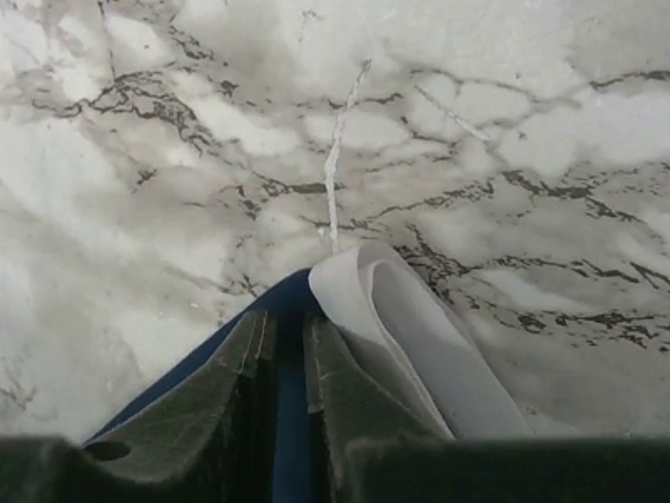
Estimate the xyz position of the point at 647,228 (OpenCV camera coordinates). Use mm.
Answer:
(55, -4, 116)

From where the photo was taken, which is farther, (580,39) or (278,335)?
(278,335)

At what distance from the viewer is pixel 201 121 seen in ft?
0.52

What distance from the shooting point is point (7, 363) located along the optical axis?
22.0 cm

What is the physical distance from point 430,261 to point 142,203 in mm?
82

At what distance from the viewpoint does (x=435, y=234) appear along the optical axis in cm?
13.5

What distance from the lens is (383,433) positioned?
80 millimetres

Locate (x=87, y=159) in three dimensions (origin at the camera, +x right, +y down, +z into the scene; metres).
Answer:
(-0.070, -0.026, 0.182)

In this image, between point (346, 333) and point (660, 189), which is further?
point (346, 333)

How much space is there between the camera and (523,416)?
13.3 centimetres

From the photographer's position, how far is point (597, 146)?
0.384 ft

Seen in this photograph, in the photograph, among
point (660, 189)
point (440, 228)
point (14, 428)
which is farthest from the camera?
point (14, 428)

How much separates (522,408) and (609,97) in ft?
0.20

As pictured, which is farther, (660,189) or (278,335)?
(278,335)

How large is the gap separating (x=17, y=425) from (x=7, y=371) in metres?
0.02

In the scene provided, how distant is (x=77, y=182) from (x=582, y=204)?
137 mm

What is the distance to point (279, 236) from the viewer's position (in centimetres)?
15.5

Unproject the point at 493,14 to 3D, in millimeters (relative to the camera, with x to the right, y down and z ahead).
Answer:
(29, -44, 121)

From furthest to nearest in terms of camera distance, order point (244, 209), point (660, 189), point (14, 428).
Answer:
point (14, 428), point (244, 209), point (660, 189)

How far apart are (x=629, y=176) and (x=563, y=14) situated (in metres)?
0.03

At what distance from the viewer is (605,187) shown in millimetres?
118

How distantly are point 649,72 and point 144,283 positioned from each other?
13.2 cm

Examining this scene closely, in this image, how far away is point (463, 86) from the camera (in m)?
0.13
